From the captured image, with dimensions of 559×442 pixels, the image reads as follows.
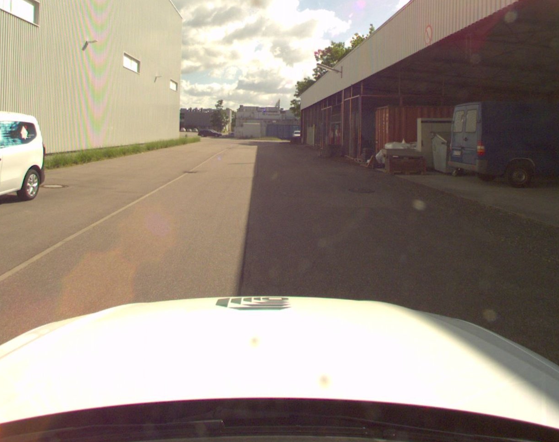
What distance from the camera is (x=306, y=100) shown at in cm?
4462

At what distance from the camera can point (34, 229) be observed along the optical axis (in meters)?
6.79

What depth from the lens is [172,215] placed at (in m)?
8.19

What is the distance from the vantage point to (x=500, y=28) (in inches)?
624

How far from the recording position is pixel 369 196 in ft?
34.5

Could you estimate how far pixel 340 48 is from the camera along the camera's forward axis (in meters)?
57.3

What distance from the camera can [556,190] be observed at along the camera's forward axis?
11742 millimetres

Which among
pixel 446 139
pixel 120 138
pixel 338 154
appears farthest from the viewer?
pixel 120 138

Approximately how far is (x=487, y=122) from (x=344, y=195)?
463cm

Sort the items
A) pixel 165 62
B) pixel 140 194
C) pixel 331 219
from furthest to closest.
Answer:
pixel 165 62 > pixel 140 194 > pixel 331 219

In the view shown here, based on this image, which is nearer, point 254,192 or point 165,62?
point 254,192

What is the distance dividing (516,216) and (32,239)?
7.79 metres

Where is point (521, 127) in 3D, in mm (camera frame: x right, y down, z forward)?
(6337, -2466, 12003)

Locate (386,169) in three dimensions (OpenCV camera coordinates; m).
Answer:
(3.78, -1.86, 16.21)

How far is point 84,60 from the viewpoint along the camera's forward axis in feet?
72.3

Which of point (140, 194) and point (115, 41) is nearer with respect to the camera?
point (140, 194)

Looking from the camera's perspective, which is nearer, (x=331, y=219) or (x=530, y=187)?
(x=331, y=219)

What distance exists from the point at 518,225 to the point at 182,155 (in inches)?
827

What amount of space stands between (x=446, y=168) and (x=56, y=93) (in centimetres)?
1689

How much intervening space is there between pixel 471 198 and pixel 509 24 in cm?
885

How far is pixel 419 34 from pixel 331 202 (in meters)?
6.77

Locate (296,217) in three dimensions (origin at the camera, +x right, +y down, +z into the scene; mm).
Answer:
(257, -78, 7831)

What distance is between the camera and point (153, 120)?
38.1 m
